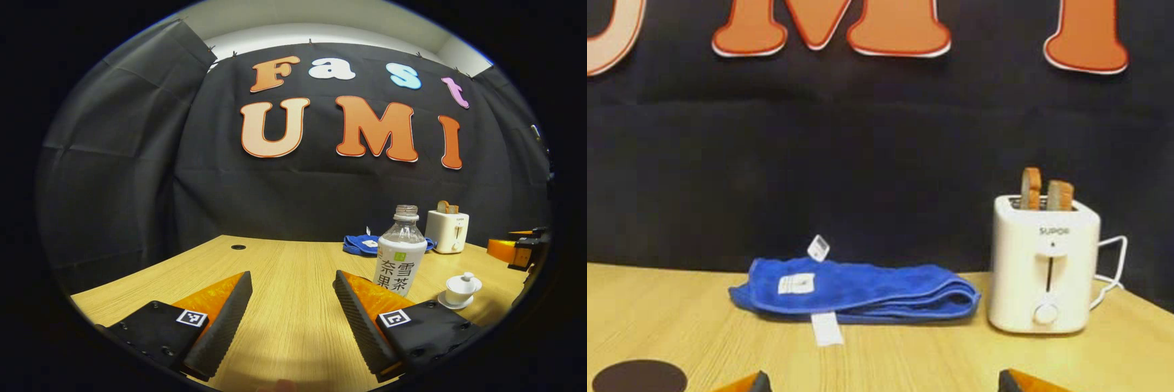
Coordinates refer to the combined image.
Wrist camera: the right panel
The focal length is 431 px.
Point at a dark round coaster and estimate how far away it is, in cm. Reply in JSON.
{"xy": [641, 383], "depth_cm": 32.6}
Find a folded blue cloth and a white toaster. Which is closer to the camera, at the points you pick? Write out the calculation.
Folded blue cloth: at (855, 290), depth ≈ 58.5 cm
White toaster: at (1048, 261), depth ≈ 48.1 cm
Compare the depths: 48.1 < 58.5
Answer: white toaster
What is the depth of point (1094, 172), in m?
0.748
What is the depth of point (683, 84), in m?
0.659
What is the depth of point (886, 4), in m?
0.657
